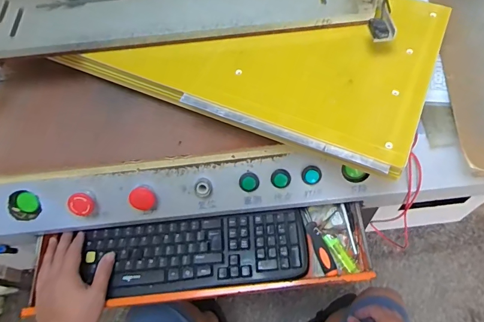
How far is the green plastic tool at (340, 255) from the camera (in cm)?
62.6
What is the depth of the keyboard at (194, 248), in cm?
62.9
